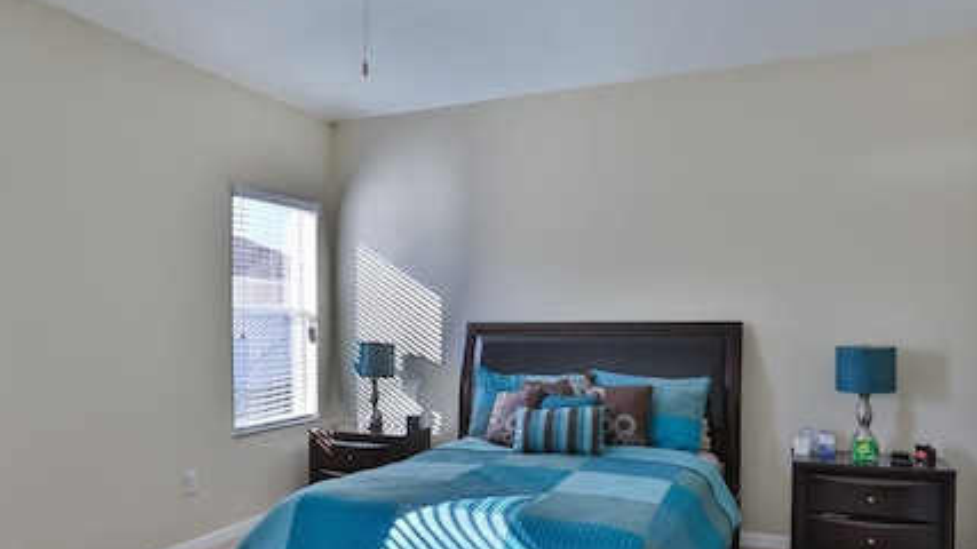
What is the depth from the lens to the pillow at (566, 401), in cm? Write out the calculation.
Edges: (542, 401), (600, 401)
True span parallel to the image plane ≈ 29.2 cm
Apparent span = 600 - 542 = 58 px
Focal length ≈ 770 px
Depth = focal length * true span / apparent span = 770 * 29.2 / 58 = 387.7 cm
